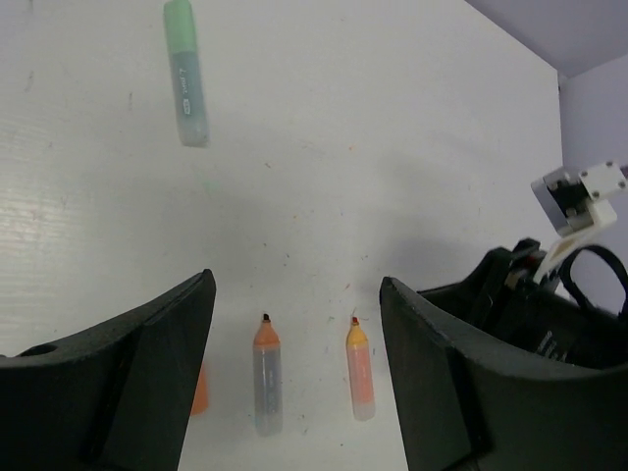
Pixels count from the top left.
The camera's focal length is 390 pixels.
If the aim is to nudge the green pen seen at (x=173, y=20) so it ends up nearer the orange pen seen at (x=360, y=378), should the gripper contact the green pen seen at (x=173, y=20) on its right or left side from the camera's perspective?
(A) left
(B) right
(A)
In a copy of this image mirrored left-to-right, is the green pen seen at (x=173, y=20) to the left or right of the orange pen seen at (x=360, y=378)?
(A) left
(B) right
(B)
